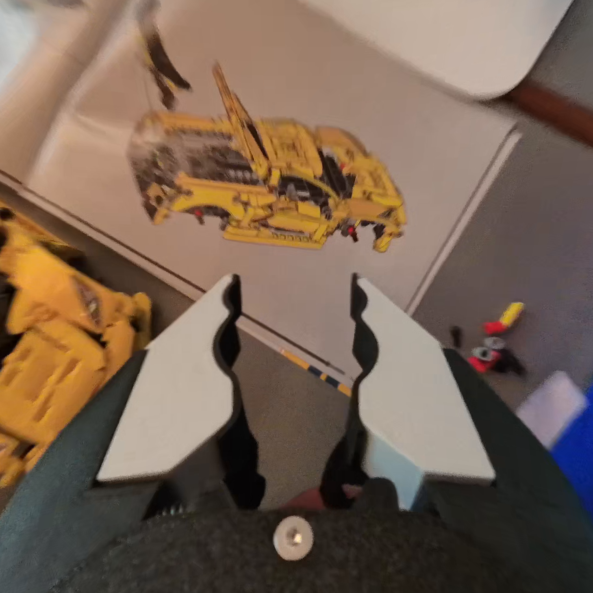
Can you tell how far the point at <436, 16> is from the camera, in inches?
8.5 inches
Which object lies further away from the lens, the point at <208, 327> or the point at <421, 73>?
the point at <421, 73>
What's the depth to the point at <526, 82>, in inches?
8.3 inches
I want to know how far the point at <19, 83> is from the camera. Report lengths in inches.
9.0 inches
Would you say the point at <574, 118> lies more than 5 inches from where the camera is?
yes
